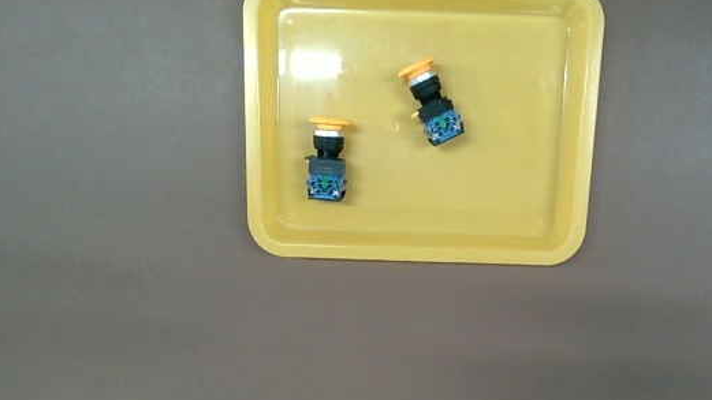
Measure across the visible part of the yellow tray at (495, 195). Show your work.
True span ≈ 33.5 cm
Opposite edges: (247, 112), (594, 124)
Apparent span = √((594 - 247)² + (124 - 112)²) = 347 px
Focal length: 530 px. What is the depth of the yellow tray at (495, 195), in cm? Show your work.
Distance = focal length · true span / apparent span = 530 · 33.5 / 347 = 51.2 cm
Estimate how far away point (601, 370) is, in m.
0.577
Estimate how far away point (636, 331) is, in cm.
56.9
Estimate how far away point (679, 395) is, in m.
0.583
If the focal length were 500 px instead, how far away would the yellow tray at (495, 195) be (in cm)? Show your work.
Distance = focal length · true span / apparent span = 500 · 33.5 / 347 = 48.3 cm
